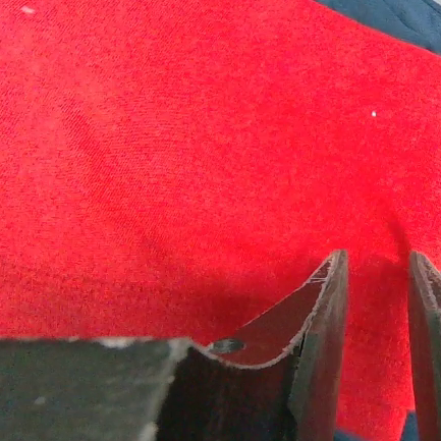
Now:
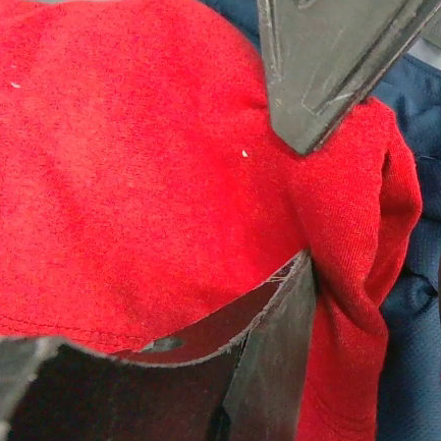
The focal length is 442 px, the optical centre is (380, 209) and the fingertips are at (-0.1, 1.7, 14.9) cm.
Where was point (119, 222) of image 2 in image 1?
[147, 173]
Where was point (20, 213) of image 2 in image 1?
[38, 157]
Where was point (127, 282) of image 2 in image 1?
[158, 235]
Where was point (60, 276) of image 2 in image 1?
[85, 226]
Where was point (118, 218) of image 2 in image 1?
[146, 169]
